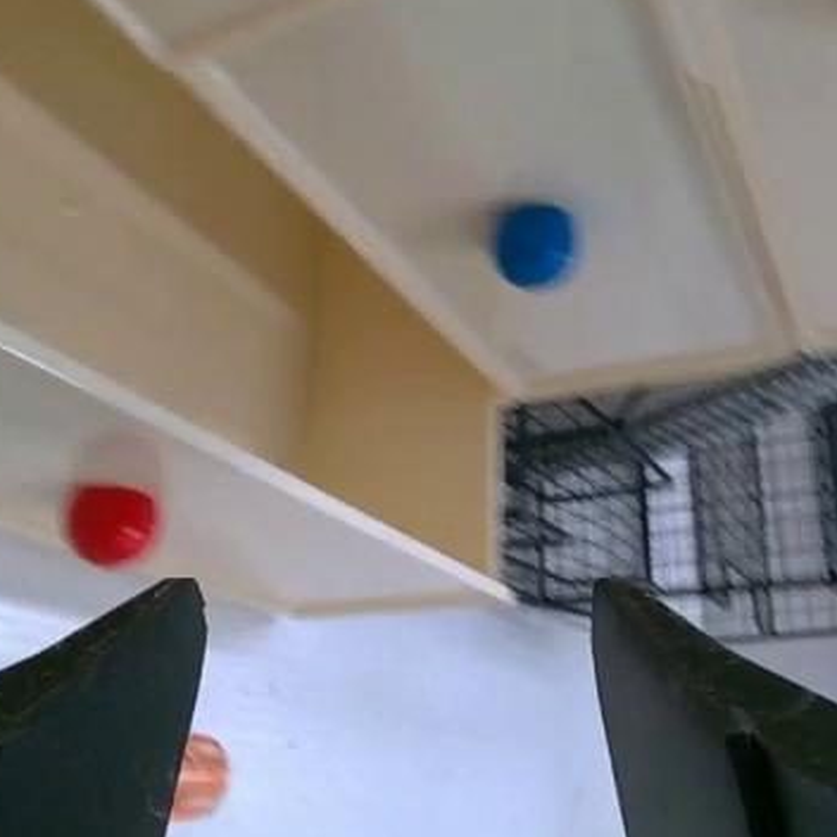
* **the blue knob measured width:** 17 mm
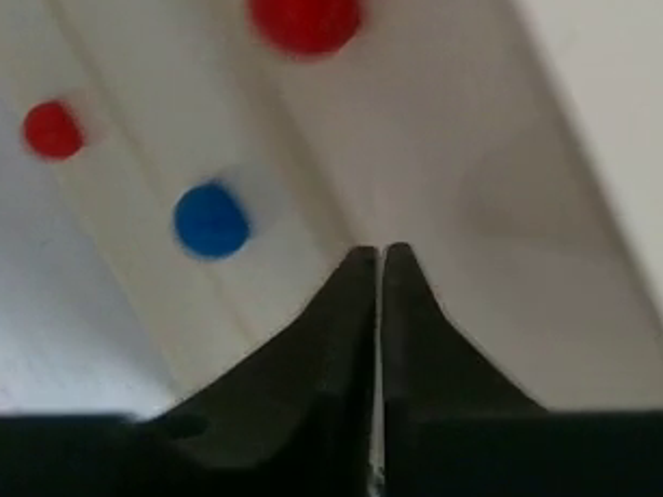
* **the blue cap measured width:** 17 mm
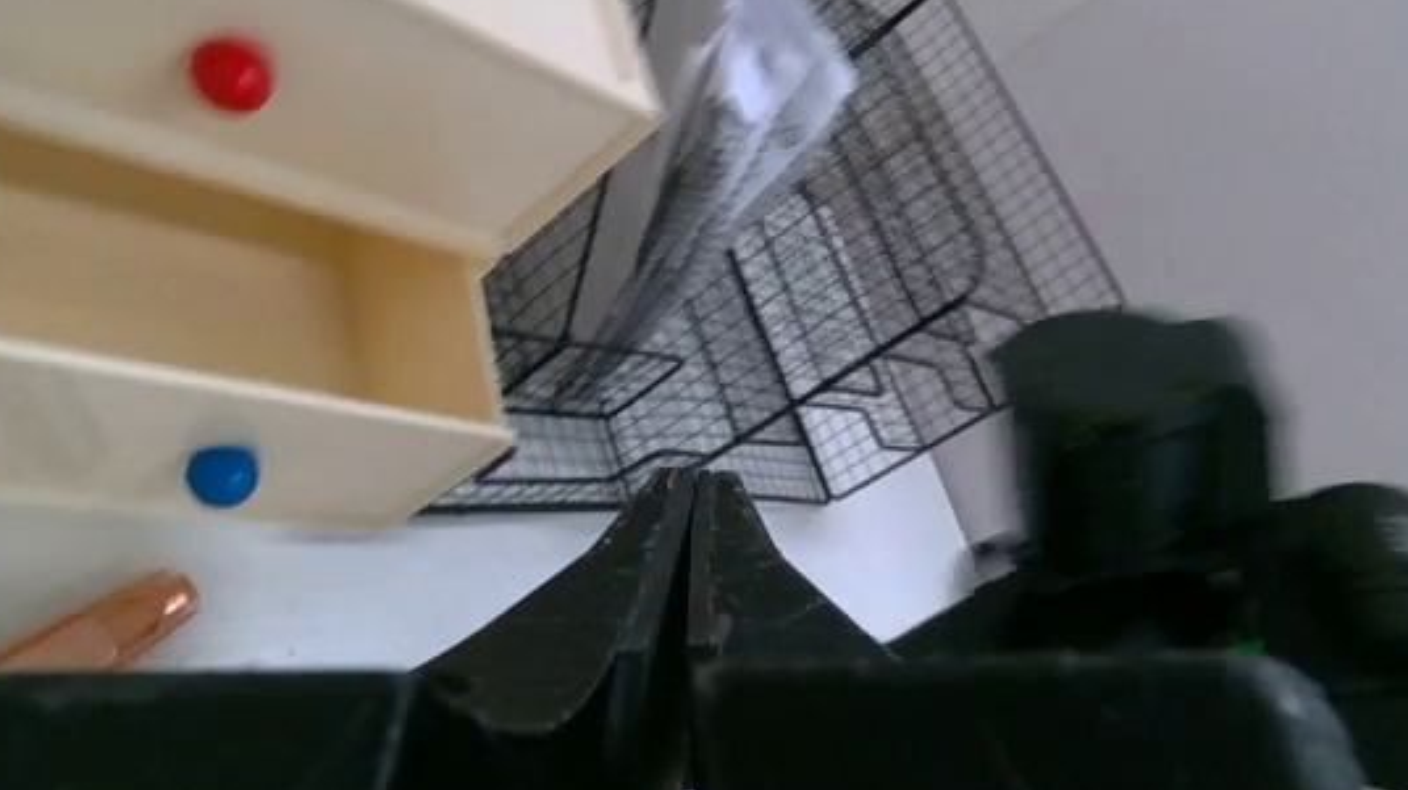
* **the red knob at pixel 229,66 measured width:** 18 mm
